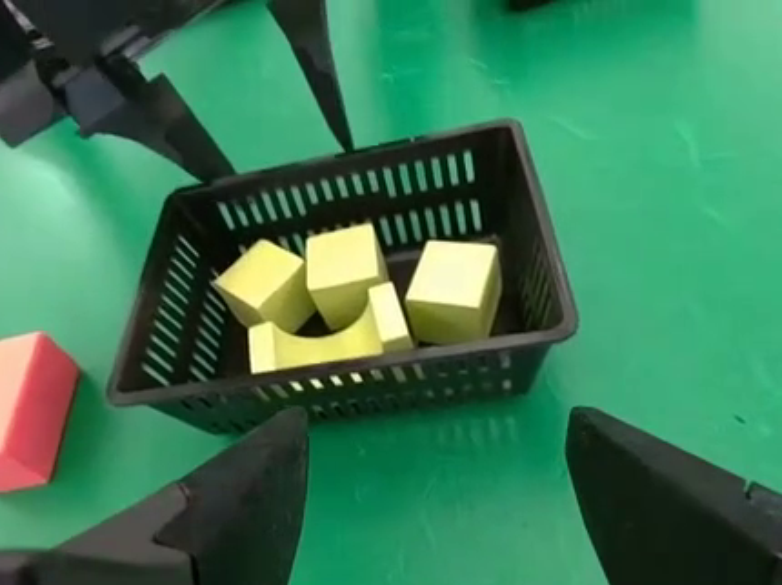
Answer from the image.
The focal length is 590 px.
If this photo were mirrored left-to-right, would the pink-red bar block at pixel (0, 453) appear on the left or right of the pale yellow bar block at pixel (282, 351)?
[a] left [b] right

b

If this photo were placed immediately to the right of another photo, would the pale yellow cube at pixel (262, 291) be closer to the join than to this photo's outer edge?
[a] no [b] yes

b

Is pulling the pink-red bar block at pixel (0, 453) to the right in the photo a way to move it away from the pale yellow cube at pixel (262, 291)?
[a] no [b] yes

a

